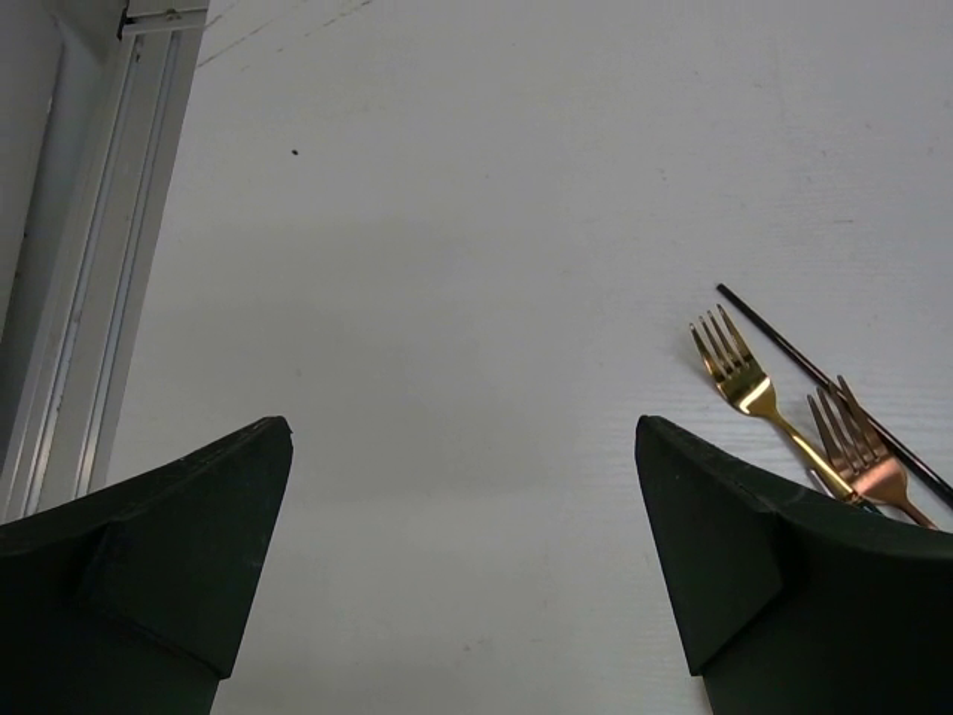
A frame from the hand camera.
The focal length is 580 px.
Along the gripper's pointing direction, the thin chopstick at (901, 450) lies ahead of the fingertips by 2.2 inches.
Along the gripper's pointing direction, the gold fork at (858, 453) lies ahead of the fingertips by 2.1 inches.
The left/right gap between the gripper fingers and the gold fork at (858, 453) measures 7.1 inches to the right.
The horizontal offset in the image from the tool tip to the thin chopstick at (901, 450) is 8.0 inches to the right.
